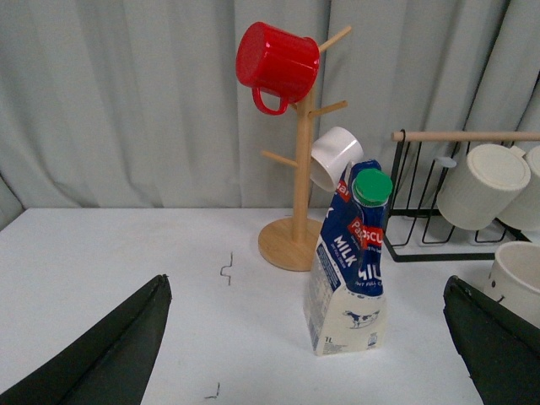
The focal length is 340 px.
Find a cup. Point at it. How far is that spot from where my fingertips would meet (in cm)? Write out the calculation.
Where the fingertips would meet: at (299, 278), depth ≈ 10.2 cm
Cup: at (276, 61), depth ≈ 34.4 cm
Ahead = object depth − fingertip depth = 34.4 − 10.2 = 24.2 cm
Right of the fingertips ≈ -0.2 cm
Down from the fingertips ≈ -17.1 cm
Distance = √(ahead² + right² + down²) = √(24.2² + (-0.2)² + (-17.1)²) = 29.6 cm
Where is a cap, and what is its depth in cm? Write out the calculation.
Position in the image: (372, 186)
Opposite edges: (355, 179), (388, 196)
Apparent size = √((388 − 355)² + (196 − 179)²) = 37 px
Real size ≈ 2.9 cm
Distance = focal length × real size ÷ apparent size = 340 × 2.9 ÷ 37 = 26.6 cm
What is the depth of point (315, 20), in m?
0.440
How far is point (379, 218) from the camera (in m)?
0.279
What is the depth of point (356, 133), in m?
0.522
